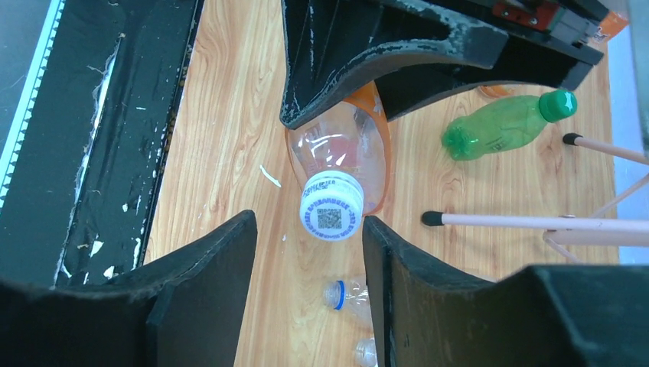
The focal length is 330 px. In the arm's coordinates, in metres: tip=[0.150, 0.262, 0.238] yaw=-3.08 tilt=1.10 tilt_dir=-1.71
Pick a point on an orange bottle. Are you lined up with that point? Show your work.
Orange bottle: at (339, 147)
Spot straight below the gripper: (305, 221)
Offset right in the image ≈ 0.020 m
Offset up in the image ≈ 0.040 m
Image right, in the arm's axes = (cos(yaw), sin(yaw)) = (cos(-3.08), sin(-3.08)) = (-0.998, -0.062)
Image up, in the arm's axes = (-sin(yaw), cos(yaw)) = (0.062, -0.998)
Move = offset right * image right + offset up * image up = 0.020 * (-0.998, -0.062) + 0.040 * (0.062, -0.998) = (-0.017, -0.041) m
Goal = tip + move = (0.150, 0.262) + (-0.017, -0.041) = (0.133, 0.221) m
Length of the move = sqrt((-0.017)^2 + (-0.041)^2) = 0.044 m
Lined up (within 0.02 m)? 0.044 >= 0.02, so no
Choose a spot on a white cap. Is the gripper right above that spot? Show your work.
White cap: at (332, 195)
Spot straight below the gripper: (305, 221)
Offset right in the image ≈ 0.010 m
Offset up in the image ≈ 0.011 m
Image right, in the arm's axes = (cos(yaw), sin(yaw)) = (cos(-3.08), sin(-3.08)) = (-0.998, -0.062)
Image up, in the arm's axes = (-sin(yaw), cos(yaw)) = (0.062, -0.998)
Move = offset right * image right + offset up * image up = 0.010 * (-0.998, -0.062) + 0.011 * (0.062, -0.998) = (-0.009, -0.012) m
Goal = tip + move = (0.150, 0.262) + (-0.009, -0.012) = (0.141, 0.250) m
Length of the move = sqrt((-0.009)^2 + (-0.012)^2) = 0.015 m
Lined up (within 0.02 m)? 0.015 < 0.02, so yes
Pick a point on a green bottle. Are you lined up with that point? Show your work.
Green bottle: at (503, 126)
Spot straight below the gripper: (305, 221)
Offset right in the image ≈ 0.267 m
Offset up in the image ≈ 0.116 m
Image right, in the arm's axes = (cos(yaw), sin(yaw)) = (cos(-3.08), sin(-3.08)) = (-0.998, -0.062)
Image up, in the arm's axes = (-sin(yaw), cos(yaw)) = (0.062, -0.998)
Move = offset right * image right + offset up * image up = 0.267 * (-0.998, -0.062) + 0.116 * (0.062, -0.998) = (-0.259, -0.132) m
Goal = tip + move = (0.150, 0.262) + (-0.259, -0.132) = (-0.109, 0.130) m
Length of the move = sqrt((-0.259)^2 + (-0.132)^2) = 0.291 m
Lined up (within 0.02 m)? 0.291 >= 0.02, so no
